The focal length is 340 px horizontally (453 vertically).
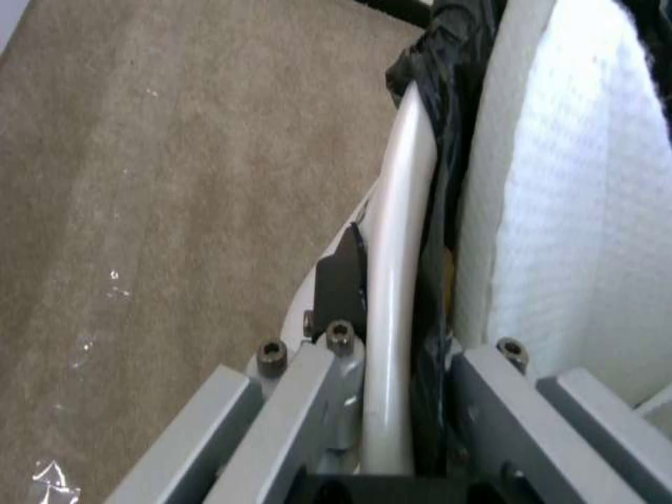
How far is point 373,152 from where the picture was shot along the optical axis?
734 millimetres

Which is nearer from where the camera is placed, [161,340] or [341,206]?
[161,340]

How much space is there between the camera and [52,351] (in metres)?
0.428

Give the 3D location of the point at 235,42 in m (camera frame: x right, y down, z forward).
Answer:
(-0.209, -0.328, 0.715)

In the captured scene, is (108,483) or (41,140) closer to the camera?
(108,483)

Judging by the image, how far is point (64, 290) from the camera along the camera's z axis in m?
0.456

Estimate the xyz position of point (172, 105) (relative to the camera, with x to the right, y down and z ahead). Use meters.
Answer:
(-0.292, -0.196, 0.612)

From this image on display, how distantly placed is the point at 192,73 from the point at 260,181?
213mm

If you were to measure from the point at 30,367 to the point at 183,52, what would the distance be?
47.2 cm

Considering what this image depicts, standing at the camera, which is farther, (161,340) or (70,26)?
(70,26)

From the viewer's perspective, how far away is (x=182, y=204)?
0.553 meters

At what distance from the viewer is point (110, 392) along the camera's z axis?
434 mm

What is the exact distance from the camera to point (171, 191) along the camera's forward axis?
1.819ft

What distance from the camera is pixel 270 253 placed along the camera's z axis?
574 mm

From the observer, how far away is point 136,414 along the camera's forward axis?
0.435 meters

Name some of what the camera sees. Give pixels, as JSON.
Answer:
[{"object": "bag", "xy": [441, 126]}, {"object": "slipper", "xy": [560, 176]}]

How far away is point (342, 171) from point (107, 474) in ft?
1.690

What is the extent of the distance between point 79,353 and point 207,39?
498mm
